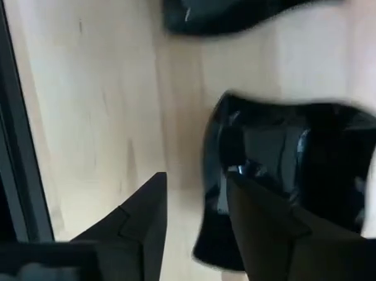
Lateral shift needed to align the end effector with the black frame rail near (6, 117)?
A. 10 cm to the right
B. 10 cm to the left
B

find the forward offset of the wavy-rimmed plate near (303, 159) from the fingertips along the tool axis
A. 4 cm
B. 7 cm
A

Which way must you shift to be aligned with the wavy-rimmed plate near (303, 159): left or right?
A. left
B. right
B

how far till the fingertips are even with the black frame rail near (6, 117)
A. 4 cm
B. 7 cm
A

